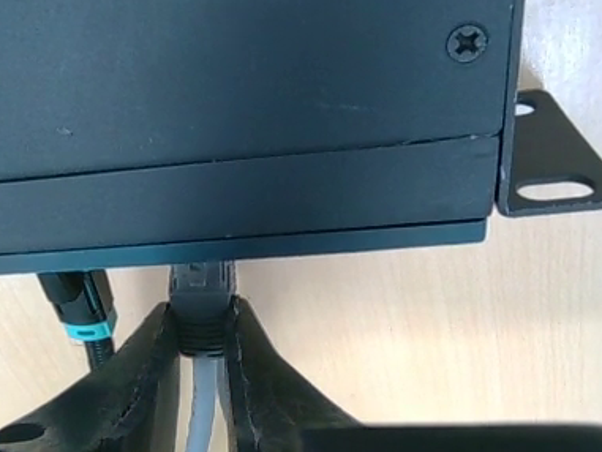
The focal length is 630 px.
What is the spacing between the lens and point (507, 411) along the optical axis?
205 mm

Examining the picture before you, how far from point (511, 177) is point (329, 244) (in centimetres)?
3.5

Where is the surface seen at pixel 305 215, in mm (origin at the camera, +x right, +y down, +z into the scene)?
(1, -2, 111)

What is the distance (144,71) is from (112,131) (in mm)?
12

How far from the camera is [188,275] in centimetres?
13.8

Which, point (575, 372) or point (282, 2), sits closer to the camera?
point (282, 2)

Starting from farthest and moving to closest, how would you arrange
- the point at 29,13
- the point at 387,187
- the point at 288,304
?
the point at 288,304 > the point at 387,187 > the point at 29,13

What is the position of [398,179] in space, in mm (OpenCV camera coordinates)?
(16, -8, 108)

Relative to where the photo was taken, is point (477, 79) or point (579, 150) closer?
point (477, 79)

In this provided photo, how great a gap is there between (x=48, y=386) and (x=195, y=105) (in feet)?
0.47

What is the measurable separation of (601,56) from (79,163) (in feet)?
0.37

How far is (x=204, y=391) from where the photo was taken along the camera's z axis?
15.8cm

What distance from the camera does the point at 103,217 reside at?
0.11 metres

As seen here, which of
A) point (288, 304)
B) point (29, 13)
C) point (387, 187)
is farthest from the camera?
point (288, 304)

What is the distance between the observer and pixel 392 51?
0.10m

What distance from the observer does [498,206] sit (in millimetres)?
112

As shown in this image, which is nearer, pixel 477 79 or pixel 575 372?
pixel 477 79

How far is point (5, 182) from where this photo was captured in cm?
10.4

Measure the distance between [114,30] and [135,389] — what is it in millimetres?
53

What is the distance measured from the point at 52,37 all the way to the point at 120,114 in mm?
15

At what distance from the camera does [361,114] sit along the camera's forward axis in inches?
3.97

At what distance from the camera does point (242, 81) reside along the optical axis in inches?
3.79

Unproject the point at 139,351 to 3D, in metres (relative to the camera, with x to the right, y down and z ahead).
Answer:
(-0.027, 0.021, 0.103)
